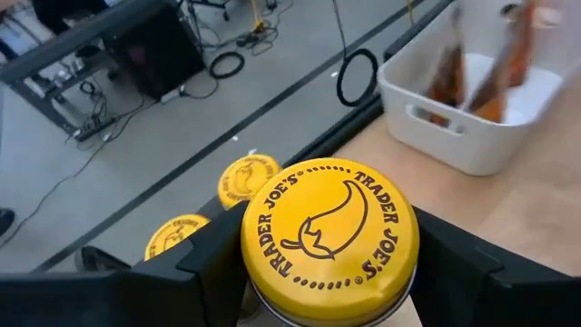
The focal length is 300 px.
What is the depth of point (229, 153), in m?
1.614
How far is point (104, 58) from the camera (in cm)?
211.9
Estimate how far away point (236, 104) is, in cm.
185.1
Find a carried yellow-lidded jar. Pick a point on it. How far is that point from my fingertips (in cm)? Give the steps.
Where the fingertips would meet: pixel (320, 218), depth: about 11.0 cm
Carried yellow-lidded jar: pixel (331, 232), depth: about 7.5 cm
Forward = object depth - fingertip depth = 7.5 - 11.0 = -3.5 cm
Right of the fingertips: about 0.0 cm
Down from the fingertips: about -0.2 cm
Distance = sqrt(forward^2 + right^2 + down^2) = sqrt((-3.5)^2 + 0.0^2 + (-0.2)^2) = 3.5 cm
